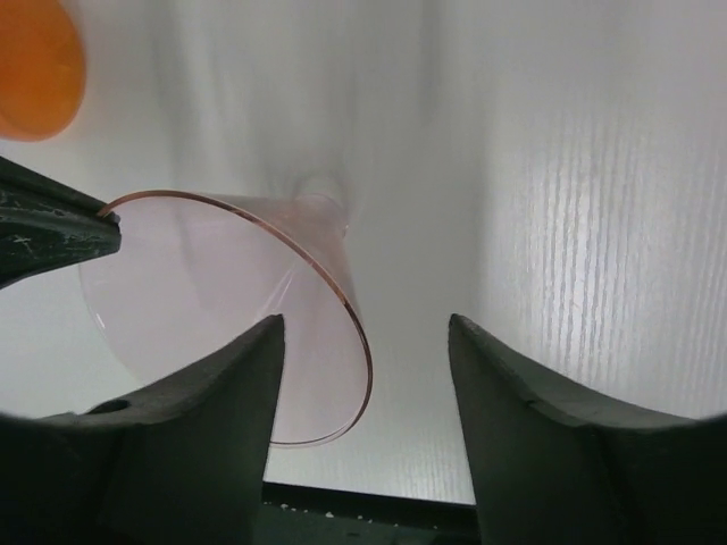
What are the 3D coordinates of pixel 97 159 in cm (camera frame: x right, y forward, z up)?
(-16.3, 26.4, 7.0)

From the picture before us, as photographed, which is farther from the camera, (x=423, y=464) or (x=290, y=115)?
(x=423, y=464)

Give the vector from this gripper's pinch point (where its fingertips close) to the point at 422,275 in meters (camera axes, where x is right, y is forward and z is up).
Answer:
(0.029, 0.082, 0.017)

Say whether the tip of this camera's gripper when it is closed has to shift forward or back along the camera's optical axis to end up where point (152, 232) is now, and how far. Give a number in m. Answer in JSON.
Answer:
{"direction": "forward", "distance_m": 0.021}

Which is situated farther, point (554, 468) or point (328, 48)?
point (328, 48)

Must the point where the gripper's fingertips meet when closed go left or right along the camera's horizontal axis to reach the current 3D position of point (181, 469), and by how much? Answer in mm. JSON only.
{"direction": "left", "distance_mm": 28}

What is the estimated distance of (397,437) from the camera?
0.853 feet

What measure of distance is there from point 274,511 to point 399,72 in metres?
0.28

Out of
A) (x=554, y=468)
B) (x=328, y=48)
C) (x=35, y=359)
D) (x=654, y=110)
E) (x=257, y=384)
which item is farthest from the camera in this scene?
(x=35, y=359)

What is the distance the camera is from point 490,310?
0.23 m

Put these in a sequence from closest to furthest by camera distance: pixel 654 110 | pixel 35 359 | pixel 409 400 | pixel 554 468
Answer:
pixel 554 468 < pixel 654 110 < pixel 409 400 < pixel 35 359

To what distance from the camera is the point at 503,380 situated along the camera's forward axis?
0.09m

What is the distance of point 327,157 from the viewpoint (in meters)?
0.23

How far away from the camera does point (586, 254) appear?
208 millimetres

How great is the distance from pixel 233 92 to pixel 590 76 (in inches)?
6.78

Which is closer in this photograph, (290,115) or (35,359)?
(290,115)

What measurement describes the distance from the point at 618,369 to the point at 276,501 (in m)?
0.23

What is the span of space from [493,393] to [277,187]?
178 millimetres

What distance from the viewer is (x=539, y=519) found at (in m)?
0.07

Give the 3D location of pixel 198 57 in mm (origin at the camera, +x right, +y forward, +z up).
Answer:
(-90, 232, 115)

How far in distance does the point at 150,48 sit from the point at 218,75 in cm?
4.3

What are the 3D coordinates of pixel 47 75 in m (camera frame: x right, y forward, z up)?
(-0.170, 0.232, 0.106)

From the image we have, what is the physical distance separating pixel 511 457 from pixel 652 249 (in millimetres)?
163

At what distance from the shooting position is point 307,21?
214mm

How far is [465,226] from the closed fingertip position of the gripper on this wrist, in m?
0.09

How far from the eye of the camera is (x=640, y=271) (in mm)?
204

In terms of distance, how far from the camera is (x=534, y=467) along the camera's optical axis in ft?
0.23
